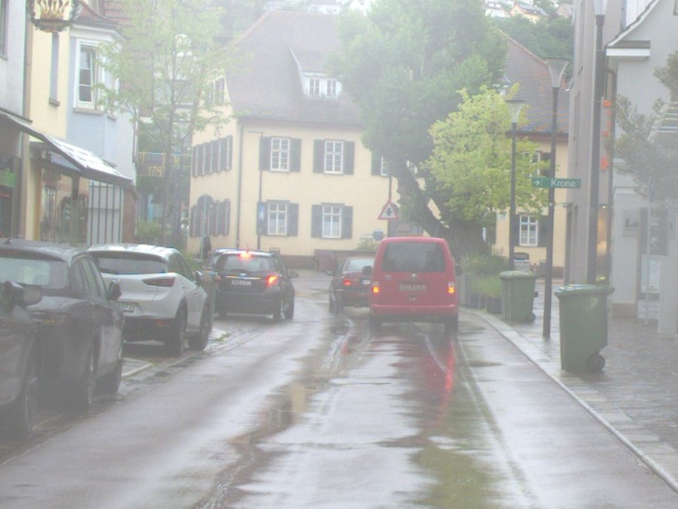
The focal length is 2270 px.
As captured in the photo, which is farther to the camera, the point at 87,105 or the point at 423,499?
the point at 87,105

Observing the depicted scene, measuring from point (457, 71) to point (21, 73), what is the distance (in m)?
34.0

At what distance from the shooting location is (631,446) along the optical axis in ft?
58.9

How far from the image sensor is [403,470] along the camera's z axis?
1571cm

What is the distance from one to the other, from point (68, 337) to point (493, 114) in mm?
43260

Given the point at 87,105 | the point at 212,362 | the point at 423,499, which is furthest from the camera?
the point at 87,105

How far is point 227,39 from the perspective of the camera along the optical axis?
40.1 meters

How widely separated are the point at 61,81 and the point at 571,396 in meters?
26.1

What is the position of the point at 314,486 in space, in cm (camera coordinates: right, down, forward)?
(-17, 152, 1498)

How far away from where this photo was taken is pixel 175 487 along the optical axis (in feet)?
47.4

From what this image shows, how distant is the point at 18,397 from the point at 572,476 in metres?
4.29

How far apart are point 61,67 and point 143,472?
33.1 m

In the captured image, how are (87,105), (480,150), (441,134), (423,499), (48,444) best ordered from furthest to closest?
(441,134), (480,150), (87,105), (48,444), (423,499)

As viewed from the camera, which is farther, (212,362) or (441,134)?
(441,134)

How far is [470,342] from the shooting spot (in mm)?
43214

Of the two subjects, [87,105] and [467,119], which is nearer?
[87,105]

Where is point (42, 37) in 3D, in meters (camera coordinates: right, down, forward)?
(-5.83, -4.23, 44.95)

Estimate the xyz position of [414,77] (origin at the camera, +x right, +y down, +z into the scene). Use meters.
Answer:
(2.30, -5.38, 69.68)

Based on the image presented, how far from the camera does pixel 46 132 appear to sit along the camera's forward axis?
46359 mm

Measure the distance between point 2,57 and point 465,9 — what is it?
106ft

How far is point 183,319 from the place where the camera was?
103 ft

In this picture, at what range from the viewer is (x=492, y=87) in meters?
68.9

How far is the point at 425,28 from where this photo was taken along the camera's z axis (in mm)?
70101
